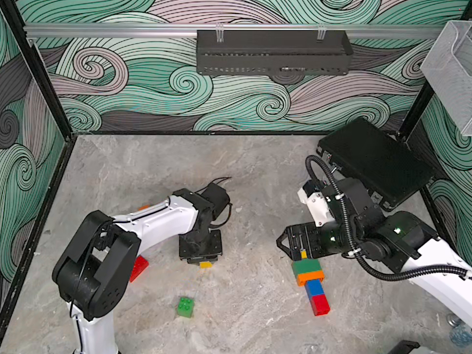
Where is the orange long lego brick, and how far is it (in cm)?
(301, 279), 88.2 cm
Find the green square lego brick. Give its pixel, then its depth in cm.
(185, 305), 82.4 cm
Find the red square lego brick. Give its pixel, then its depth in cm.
(320, 307), 83.3 cm
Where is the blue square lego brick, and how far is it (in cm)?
(313, 287), 87.3 cm
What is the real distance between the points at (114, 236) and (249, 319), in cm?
46.6
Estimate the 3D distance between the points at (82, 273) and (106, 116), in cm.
81.3
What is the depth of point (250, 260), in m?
0.937
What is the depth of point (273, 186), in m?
1.098
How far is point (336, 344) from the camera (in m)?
0.808
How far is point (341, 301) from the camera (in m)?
0.864
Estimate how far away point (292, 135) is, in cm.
125.7
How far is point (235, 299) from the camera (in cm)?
87.2
